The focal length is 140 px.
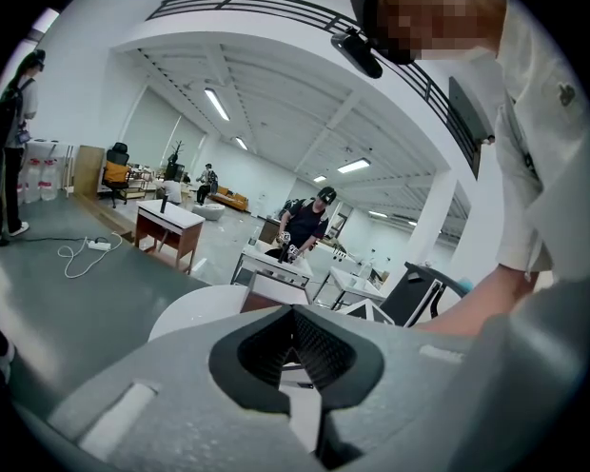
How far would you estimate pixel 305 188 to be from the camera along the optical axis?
5.025m

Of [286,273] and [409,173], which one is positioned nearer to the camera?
[286,273]

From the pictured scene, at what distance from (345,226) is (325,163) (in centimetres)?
222.7

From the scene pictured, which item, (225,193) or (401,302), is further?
(225,193)

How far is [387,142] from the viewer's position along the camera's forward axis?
189.6cm

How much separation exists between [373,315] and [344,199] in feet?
16.376

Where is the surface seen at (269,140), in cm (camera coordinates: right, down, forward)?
(-81.4, -310.3, 409.8)

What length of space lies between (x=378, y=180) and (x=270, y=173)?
349.6 cm

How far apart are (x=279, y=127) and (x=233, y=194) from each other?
2.928m

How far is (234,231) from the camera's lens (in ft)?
12.450

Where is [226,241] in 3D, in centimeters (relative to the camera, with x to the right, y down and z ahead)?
(-153.5, 12.1, 306.0)

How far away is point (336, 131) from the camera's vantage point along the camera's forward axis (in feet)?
7.700

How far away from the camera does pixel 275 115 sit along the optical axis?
2571 millimetres

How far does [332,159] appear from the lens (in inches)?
144.06

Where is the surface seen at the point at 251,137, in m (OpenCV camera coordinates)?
(-1.475, -3.367, 4.214)

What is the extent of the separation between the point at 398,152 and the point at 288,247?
2.536 meters

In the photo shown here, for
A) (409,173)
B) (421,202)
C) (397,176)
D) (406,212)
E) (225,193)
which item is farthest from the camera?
(225,193)

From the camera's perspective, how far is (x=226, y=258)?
244.4 centimetres

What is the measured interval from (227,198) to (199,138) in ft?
8.764

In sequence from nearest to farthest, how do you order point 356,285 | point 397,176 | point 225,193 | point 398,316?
1. point 398,316
2. point 356,285
3. point 397,176
4. point 225,193

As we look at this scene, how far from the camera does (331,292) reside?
3.025m

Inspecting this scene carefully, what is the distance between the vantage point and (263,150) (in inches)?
178.20

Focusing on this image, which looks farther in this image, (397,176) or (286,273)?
(397,176)
